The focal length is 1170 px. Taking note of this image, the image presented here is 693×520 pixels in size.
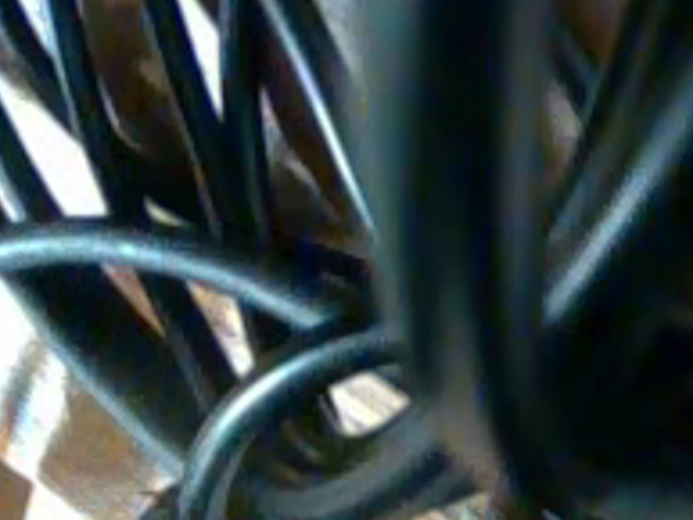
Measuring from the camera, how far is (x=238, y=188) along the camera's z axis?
0.340 ft

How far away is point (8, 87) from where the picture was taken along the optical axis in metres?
0.121

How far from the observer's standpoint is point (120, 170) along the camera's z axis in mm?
113

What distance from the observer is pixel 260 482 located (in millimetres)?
95

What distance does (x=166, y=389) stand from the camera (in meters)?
0.114

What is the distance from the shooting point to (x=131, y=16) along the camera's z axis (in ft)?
0.360

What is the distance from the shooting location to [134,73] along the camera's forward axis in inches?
4.39

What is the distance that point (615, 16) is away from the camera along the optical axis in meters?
0.082

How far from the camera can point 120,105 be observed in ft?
0.374

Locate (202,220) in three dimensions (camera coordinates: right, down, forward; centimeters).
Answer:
(-1.3, -0.4, 11.0)
